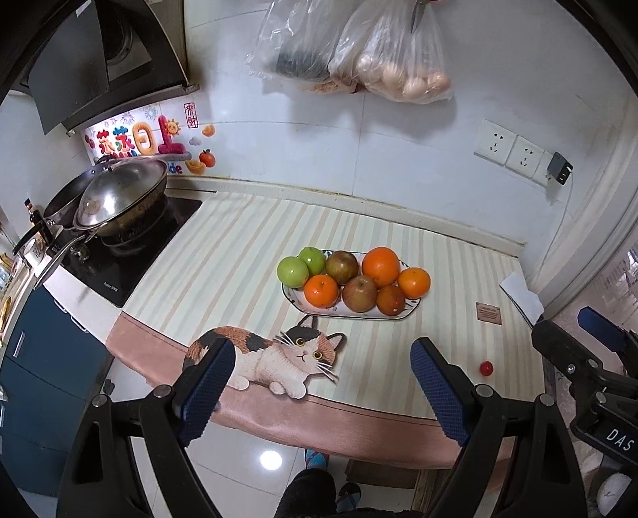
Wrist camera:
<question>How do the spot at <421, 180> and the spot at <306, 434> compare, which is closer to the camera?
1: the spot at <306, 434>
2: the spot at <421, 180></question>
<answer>1: the spot at <306, 434></answer>
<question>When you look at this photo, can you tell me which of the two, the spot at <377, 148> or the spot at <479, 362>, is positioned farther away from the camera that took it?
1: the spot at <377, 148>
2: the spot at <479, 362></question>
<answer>1: the spot at <377, 148></answer>
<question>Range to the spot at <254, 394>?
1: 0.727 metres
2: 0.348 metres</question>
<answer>2: 0.348 metres</answer>
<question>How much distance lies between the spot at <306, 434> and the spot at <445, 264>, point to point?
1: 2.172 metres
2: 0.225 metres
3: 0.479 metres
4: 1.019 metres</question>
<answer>3: 0.479 metres</answer>
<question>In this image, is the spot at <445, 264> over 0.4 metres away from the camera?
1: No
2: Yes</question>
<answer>2: Yes</answer>
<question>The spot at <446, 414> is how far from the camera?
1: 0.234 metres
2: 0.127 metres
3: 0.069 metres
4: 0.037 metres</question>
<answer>3: 0.069 metres</answer>
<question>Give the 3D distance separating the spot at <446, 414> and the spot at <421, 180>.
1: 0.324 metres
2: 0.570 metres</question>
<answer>2: 0.570 metres</answer>
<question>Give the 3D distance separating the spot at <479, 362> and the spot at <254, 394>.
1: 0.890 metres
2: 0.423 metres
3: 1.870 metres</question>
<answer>2: 0.423 metres</answer>
